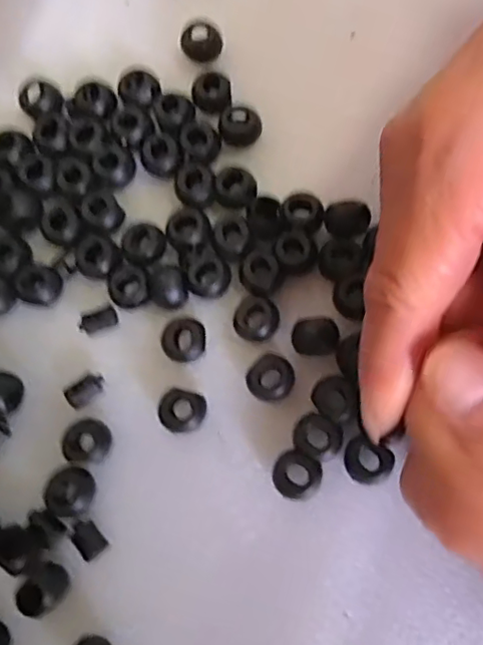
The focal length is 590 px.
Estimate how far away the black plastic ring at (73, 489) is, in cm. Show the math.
Endpoints: (69, 465), (69, 519)
Actual size ≈ 2.2 cm
Apparent size = 519 - 465 = 54 px
Depth = focal length × actual size / apparent size = 590 × 2.2 / 54 = 24.0 cm
